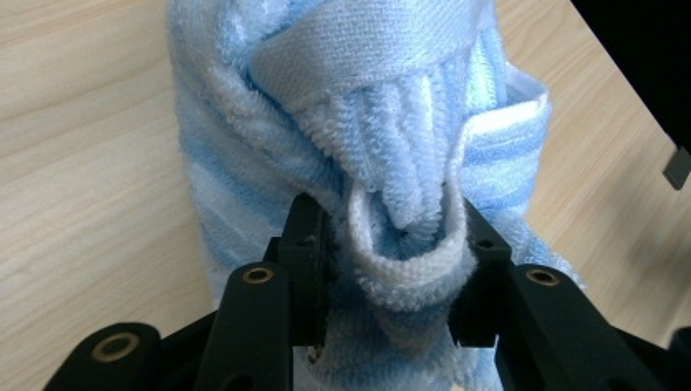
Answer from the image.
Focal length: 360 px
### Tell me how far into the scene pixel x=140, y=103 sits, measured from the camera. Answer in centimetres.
That's 17.9 cm.

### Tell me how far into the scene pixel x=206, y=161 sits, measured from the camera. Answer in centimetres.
That's 11.0 cm.

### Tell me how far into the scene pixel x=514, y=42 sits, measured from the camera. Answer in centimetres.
That's 29.3 cm.

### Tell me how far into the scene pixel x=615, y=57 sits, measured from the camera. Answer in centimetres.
That's 37.4 cm.

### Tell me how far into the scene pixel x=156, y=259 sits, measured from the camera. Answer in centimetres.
That's 16.6 cm.

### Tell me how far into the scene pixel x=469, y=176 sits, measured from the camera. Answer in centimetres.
That's 10.7 cm.

